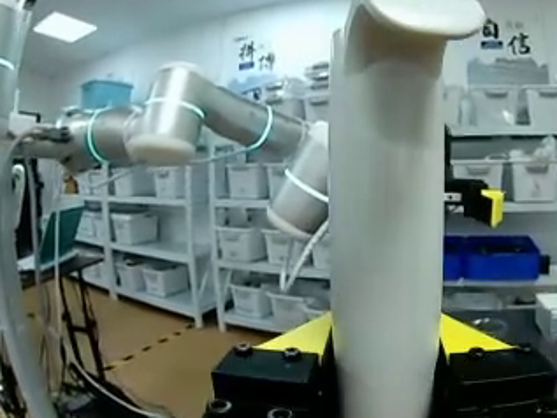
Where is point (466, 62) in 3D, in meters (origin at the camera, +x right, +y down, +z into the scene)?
(1.260, -1.029, 2.183)

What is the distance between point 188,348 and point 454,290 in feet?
5.93

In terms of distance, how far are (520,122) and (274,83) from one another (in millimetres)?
1541

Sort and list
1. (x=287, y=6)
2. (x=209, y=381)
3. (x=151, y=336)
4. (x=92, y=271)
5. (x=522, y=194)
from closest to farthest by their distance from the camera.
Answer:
(x=522, y=194) → (x=209, y=381) → (x=151, y=336) → (x=287, y=6) → (x=92, y=271)

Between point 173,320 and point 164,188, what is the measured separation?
1034 mm

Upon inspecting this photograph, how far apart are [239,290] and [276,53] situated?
1876 millimetres

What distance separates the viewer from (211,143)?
2.62m

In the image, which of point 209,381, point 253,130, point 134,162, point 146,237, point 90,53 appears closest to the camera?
point 134,162

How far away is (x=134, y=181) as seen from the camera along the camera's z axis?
3108 mm

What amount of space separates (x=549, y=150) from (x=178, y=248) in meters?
2.84

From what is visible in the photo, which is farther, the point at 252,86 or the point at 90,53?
the point at 90,53

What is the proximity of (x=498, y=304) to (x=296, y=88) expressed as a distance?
185.4 centimetres

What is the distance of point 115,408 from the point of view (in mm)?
1004

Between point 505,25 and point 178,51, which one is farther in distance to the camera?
point 178,51

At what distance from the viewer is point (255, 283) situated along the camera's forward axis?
2801 millimetres

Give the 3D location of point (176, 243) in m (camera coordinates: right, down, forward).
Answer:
(-0.970, 0.322, 3.395)

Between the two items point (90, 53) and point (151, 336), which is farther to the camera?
point (90, 53)

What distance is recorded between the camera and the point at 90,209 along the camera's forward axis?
373.9cm

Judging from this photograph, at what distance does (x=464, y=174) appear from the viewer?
1704 millimetres

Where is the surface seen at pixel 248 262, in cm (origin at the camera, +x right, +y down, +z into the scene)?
(-20.9, 35.5, 248.2)

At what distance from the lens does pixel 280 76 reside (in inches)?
113.14

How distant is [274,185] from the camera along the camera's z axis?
2.42m

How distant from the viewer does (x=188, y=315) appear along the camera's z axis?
117.16 inches
